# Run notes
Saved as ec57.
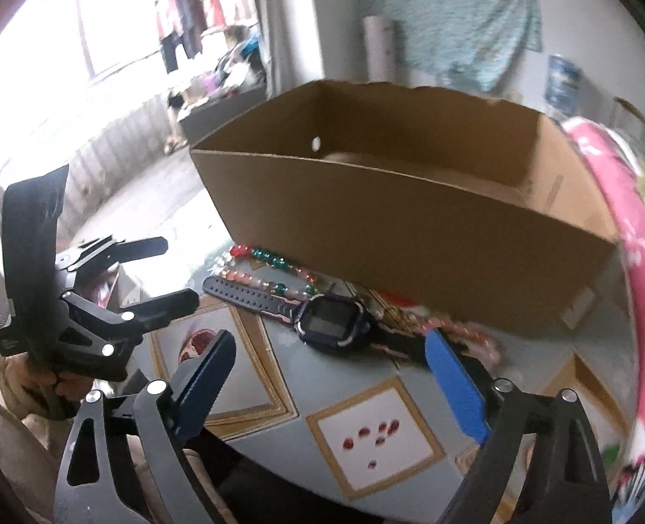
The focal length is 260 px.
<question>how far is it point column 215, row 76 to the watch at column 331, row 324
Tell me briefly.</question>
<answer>About 1.789m.</answer>
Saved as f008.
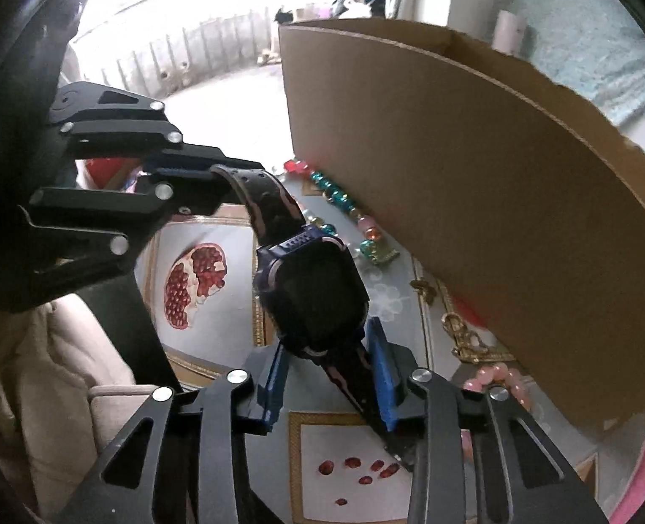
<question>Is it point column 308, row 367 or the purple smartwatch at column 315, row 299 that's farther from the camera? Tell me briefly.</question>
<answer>It's point column 308, row 367.</answer>
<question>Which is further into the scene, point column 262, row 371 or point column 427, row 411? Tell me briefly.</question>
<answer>Point column 262, row 371, by depth.</answer>
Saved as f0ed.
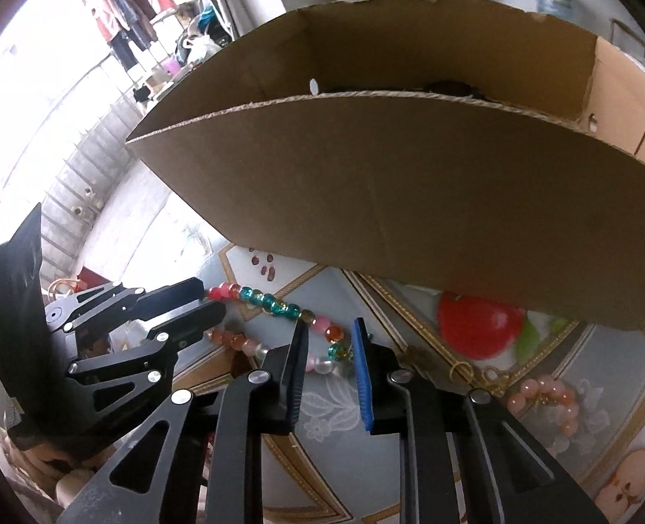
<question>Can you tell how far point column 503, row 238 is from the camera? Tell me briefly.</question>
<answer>Around 0.067m.</answer>
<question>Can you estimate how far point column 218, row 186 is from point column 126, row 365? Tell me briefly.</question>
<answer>That's roughly 0.103m.</answer>
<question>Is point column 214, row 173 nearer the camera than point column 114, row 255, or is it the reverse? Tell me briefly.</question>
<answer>Point column 214, row 173 is nearer the lens.</answer>
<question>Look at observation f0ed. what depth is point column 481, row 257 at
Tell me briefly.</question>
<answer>0.082m or so.</answer>
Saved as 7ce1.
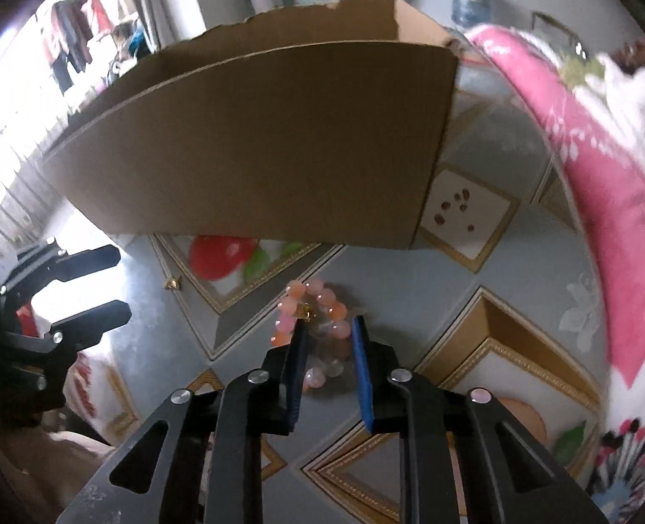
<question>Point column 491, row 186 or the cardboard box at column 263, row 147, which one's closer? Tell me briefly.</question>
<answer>It's the cardboard box at column 263, row 147.</answer>
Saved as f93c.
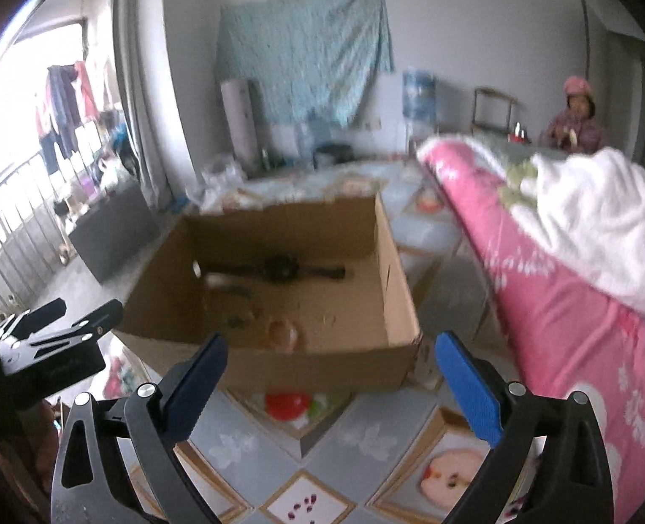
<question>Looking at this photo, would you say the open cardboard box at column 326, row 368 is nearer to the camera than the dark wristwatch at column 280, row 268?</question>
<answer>Yes</answer>
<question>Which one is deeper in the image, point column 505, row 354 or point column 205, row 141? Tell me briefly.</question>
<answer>It's point column 205, row 141.</answer>
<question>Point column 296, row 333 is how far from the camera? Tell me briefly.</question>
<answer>It's roughly 0.313m from the lens.</answer>
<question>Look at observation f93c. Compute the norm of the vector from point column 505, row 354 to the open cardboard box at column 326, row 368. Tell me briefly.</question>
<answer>Around 0.217m.</answer>
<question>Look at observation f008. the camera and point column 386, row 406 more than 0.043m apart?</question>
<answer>Yes</answer>
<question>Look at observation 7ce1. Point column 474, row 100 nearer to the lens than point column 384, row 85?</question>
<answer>No</answer>
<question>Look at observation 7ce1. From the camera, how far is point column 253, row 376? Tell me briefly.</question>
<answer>Its depth is about 0.076m.</answer>
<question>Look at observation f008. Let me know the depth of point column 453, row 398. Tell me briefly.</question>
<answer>About 0.062m from the camera.</answer>
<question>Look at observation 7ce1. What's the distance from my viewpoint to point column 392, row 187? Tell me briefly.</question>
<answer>It's roughly 0.100m from the lens.</answer>
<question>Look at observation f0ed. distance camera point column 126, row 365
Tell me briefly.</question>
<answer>It's 0.097m away.</answer>
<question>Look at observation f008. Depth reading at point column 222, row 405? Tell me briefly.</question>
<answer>Around 0.063m.</answer>
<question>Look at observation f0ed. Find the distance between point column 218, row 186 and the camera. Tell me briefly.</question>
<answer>0.112m from the camera.</answer>
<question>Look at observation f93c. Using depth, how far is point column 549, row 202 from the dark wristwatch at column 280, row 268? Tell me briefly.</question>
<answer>I'd say 0.500m.</answer>
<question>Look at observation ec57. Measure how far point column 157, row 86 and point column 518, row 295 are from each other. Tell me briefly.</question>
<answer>I get 2.594m.</answer>
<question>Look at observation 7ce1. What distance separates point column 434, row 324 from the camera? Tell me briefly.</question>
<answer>Roughly 0.120m.</answer>
